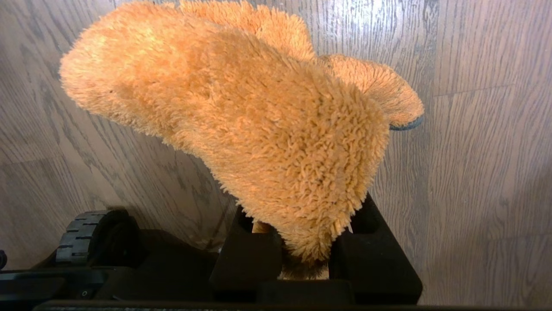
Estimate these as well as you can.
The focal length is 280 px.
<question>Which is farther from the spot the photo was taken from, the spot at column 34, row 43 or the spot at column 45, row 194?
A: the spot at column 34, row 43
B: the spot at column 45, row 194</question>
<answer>B</answer>
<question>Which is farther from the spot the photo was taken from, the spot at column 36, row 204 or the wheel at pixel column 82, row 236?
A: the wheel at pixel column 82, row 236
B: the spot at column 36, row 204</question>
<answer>B</answer>
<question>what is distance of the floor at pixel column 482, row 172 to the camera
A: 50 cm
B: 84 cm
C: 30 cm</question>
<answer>A</answer>
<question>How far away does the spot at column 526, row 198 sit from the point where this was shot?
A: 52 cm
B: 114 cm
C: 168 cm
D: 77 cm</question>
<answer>A</answer>
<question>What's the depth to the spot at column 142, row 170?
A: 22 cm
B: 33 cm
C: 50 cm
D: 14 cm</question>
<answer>C</answer>
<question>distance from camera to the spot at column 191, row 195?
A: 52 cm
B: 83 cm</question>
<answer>A</answer>
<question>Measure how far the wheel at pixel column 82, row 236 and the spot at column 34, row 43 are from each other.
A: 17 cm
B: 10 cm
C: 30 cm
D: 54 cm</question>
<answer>C</answer>
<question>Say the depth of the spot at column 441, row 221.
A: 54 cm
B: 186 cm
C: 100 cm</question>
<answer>A</answer>
